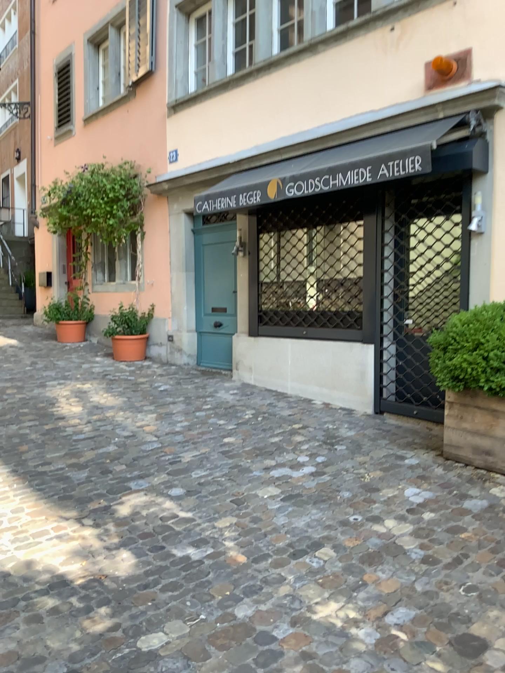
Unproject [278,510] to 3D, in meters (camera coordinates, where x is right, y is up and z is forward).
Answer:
(0.14, -0.97, 3.08)

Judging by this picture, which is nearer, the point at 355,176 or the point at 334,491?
the point at 334,491

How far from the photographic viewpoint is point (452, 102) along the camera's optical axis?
4.35 meters

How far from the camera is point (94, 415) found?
16.1 feet

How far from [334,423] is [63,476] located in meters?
2.34

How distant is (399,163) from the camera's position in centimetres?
410

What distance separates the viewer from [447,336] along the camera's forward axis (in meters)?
3.84

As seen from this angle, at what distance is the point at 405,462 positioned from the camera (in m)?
3.88

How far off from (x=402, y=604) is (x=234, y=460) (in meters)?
1.81

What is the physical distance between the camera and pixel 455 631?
208cm

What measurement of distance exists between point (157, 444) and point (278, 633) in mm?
2312

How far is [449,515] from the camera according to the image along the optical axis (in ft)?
10.0

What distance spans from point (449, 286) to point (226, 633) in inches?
138

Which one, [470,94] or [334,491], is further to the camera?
[470,94]

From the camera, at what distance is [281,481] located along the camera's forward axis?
3.51 metres

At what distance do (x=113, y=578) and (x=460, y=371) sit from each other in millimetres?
2547

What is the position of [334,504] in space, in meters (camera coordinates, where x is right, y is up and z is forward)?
(0.46, -0.97, 3.17)

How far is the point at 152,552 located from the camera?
2.60m

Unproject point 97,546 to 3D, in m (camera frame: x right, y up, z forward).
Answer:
(-0.74, -1.01, 2.65)

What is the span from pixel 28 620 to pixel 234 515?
1170 millimetres
